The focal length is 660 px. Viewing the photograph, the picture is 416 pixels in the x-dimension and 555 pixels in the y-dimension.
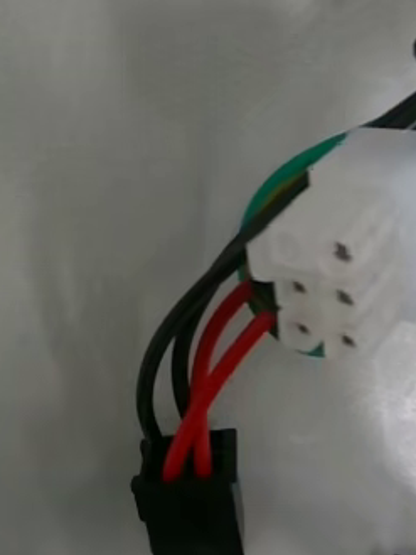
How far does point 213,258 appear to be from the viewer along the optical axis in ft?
0.30

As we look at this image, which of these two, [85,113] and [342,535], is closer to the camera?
[85,113]

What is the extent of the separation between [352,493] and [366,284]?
6.3 centimetres

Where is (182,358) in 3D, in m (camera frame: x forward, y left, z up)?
(0.088, 0.003, -0.011)

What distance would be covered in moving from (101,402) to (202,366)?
1.8 cm

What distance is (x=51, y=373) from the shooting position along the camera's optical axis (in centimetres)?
9.4

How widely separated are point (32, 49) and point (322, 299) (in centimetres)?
5.2

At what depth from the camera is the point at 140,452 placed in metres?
0.10

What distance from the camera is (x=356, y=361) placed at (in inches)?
3.86

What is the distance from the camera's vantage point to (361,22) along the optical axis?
8.4 cm

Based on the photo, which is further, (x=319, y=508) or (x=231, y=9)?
(x=319, y=508)

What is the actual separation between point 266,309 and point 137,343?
0.074ft

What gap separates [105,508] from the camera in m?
0.10

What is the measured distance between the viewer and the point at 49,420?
96 mm

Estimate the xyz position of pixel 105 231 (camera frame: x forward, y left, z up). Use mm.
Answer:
(89, 14, 6)

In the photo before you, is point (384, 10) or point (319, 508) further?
point (319, 508)

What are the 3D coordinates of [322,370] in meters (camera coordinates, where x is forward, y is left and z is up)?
(0.098, -0.017, -0.014)

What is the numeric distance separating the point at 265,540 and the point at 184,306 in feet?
0.15

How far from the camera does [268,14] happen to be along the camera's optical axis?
0.08 metres

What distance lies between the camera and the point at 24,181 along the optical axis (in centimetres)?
8.7
